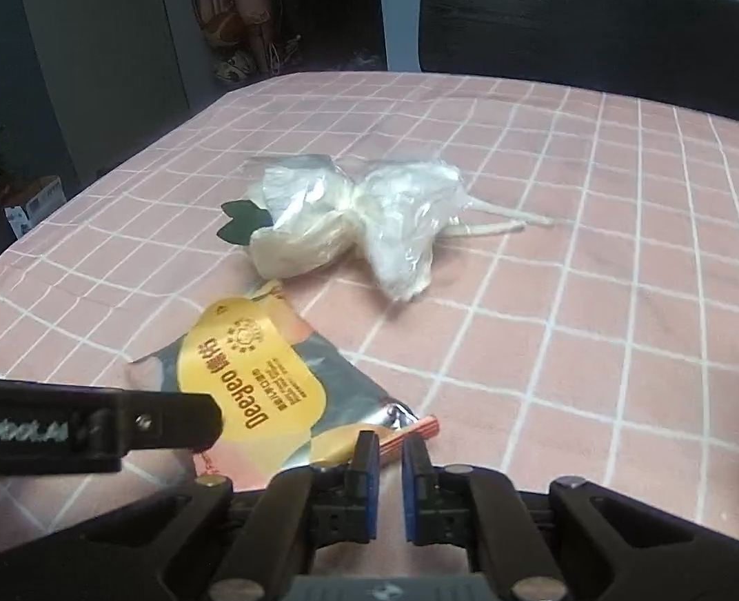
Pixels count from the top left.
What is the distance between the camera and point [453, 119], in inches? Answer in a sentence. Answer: Measured from the camera, point [453, 119] is 16.7 inches away.
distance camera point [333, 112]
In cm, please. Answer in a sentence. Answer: The distance from the camera to point [333, 112] is 46.9 centimetres.
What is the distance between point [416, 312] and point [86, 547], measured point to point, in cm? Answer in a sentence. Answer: The direct distance between point [416, 312] and point [86, 547] works out to 18.7 centimetres.
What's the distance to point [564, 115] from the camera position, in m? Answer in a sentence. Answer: The camera sees point [564, 115] at a depth of 0.412 metres.
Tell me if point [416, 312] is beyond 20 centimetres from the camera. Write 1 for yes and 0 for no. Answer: 1
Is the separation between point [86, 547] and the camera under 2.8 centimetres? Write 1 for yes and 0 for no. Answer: 0
